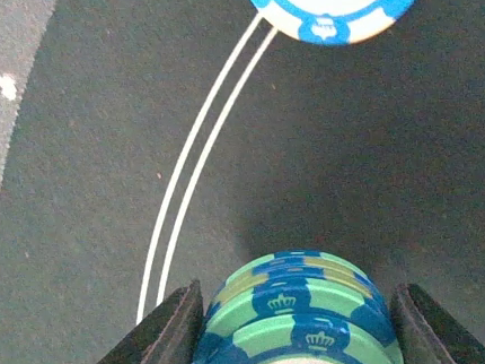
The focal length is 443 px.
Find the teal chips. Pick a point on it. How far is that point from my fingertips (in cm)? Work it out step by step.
Where the fingertips would meet: pixel (295, 308), depth ≈ 9.6 cm
Teal chips: pixel (299, 362), depth ≈ 7.5 cm
Forward = object depth − fingertip depth = 7.5 − 9.6 = -2.1 cm
Right of the fingertips ≈ 0.0 cm
Down from the fingertips ≈ 0.2 cm
Straight-line distance = √(forward² + right² + down²) = √((-2.1)² + 0.0² + 0.2²) = 2.1 cm
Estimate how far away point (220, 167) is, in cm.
11.3
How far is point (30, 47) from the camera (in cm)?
11.5
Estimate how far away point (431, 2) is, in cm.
9.9
